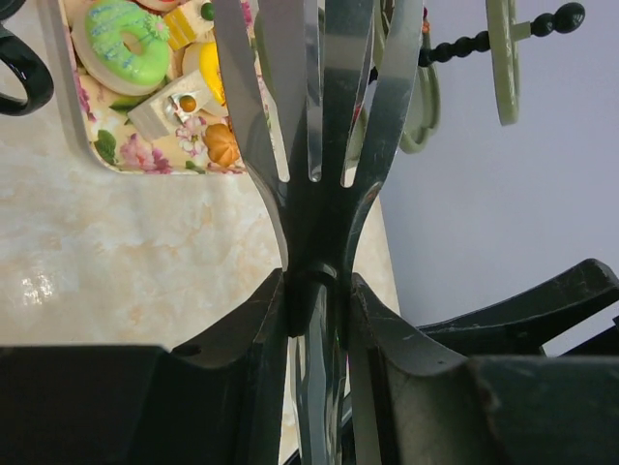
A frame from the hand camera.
- Estimate the left/right move needed to align the gripper with the doughnut @ column 119, row 39. (in cm) A rough figure will do. Spell it out.
- fourteen centimetres to the left
- In this wrist-cam shot, is the tray @ column 181, row 152 on the left or the right side of the fingers?
- left
- What's the distance to the tray @ column 181, row 152 from the camera position? (in cm) A rough figure will do. Spell it out.
- thirty-four centimetres
- how much further does the gripper need to advance to be level with the doughnut @ column 119, row 39
(in cm) A rough figure will do. Spell it out.
- twenty centimetres
